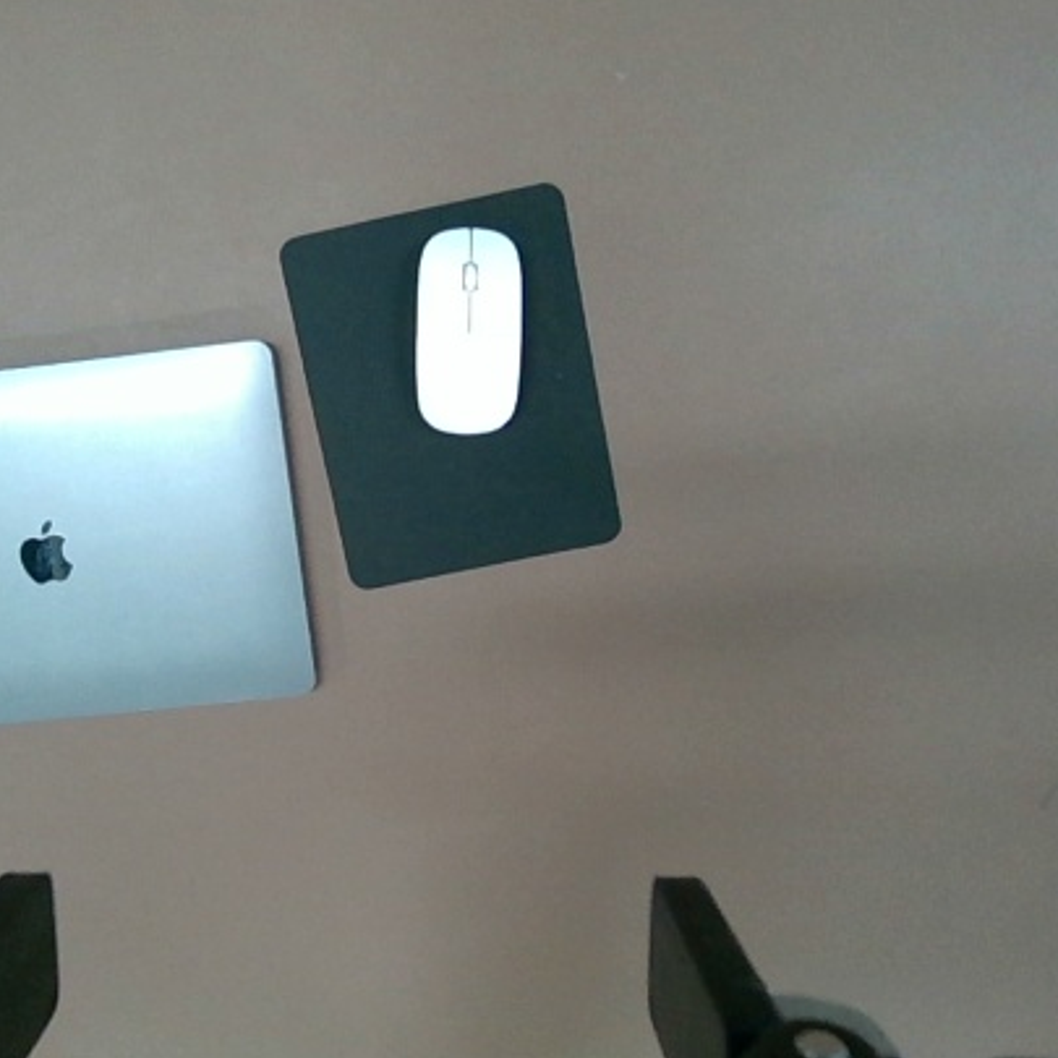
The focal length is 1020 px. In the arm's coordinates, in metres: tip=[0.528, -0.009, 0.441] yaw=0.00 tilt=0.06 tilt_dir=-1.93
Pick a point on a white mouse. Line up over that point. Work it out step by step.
White mouse: pixel (468, 346)
Spot straight below the gripper: (415, 543)
Offset right in the picture ≈ 0.033 m
Offset up in the picture ≈ 0.113 m
Picture right, in the arm's axes = (cos(yaw), sin(yaw)) = (cos(0.00), sin(0.00)) = (1.000, 0.000)
Picture up, in the arm's axes = (-sin(yaw), cos(yaw)) = (0.000, 1.000)
Move = offset right * picture right + offset up * picture up = 0.033 * (1.000, 0.000) + 0.113 * (0.000, 1.000) = (0.033, 0.113) m
Goal = tip + move = (0.528, -0.009) + (0.033, 0.113) = (0.561, 0.104) m
Distance to move = sqrt(0.033^2 + 0.113^2) = 0.118 m
Lined up before the move (within 0.02 m)? 0.118 >= 0.02, so no
